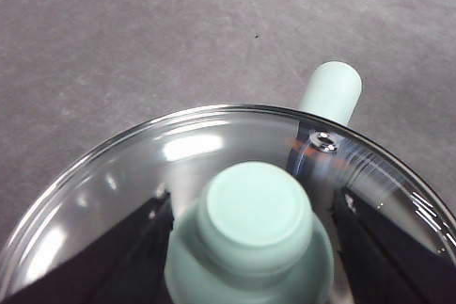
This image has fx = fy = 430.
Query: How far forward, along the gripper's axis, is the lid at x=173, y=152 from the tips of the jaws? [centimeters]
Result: about 3.9 centimeters
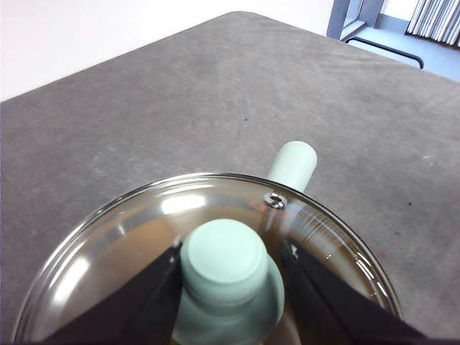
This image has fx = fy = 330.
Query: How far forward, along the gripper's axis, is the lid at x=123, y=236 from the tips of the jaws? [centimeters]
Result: about 2.0 centimeters
